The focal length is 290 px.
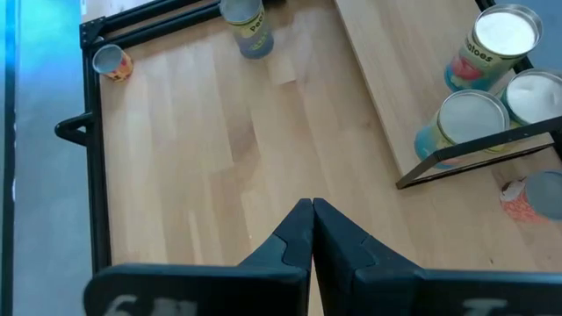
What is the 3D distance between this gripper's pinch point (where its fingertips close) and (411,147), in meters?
0.335

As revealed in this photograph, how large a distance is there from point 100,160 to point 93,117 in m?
0.083

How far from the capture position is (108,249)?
48.1cm

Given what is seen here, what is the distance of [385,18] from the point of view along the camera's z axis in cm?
45.6

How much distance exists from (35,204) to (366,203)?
5.964 feet

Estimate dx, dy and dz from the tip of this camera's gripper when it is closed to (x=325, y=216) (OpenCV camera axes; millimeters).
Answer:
(3, -2, -22)

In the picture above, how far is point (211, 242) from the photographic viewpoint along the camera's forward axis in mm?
457

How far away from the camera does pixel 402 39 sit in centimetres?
44.2

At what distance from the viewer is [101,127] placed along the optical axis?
54.6cm

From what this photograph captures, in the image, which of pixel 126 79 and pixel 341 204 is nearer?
pixel 341 204

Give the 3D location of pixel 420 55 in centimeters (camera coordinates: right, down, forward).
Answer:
(20.8, -16.0, 43.0)

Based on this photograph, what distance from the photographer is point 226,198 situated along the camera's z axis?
1.546ft

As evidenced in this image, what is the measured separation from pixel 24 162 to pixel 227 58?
1732mm

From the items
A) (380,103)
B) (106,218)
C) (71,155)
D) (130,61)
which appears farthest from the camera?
(71,155)

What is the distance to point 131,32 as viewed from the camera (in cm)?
58.1

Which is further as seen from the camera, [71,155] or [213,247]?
[71,155]

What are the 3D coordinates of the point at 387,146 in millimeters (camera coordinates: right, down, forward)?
(164, -23, 448)

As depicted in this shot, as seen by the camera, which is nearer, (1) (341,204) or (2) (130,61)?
(1) (341,204)

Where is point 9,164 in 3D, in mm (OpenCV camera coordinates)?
(-1564, 20, 1604)

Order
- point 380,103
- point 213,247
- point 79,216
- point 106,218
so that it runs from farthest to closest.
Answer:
point 79,216 > point 106,218 > point 213,247 > point 380,103

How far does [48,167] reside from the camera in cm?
155.2

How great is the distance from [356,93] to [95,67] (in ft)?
1.635

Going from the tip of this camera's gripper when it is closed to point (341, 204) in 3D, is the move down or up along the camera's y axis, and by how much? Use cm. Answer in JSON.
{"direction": "down", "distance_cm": 4.7}

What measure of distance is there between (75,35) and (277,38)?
1.894 meters

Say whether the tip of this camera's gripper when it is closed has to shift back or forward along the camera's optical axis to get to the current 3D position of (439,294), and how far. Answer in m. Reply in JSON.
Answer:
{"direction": "back", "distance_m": 0.074}

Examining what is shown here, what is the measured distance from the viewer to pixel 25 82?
5.737 feet

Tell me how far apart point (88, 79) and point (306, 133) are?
456mm
